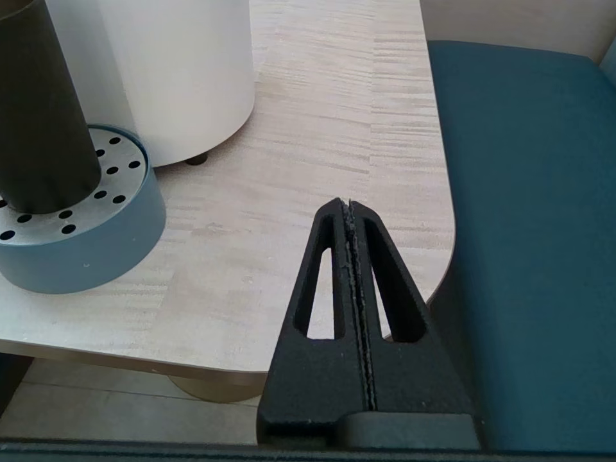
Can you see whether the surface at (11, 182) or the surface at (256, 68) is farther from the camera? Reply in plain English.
Of the surface at (11, 182) and the surface at (256, 68), the one sitting further away is the surface at (256, 68).
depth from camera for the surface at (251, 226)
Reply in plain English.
The surface at (251, 226) appears at a camera distance of 307 millimetres.
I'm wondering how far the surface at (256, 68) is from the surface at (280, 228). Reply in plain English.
The 3D distance between the surface at (280, 228) and the surface at (256, 68) comes to 246 millimetres.
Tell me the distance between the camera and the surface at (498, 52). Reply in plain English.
From the viewpoint of this photo, the surface at (498, 52) is 1046 millimetres away.
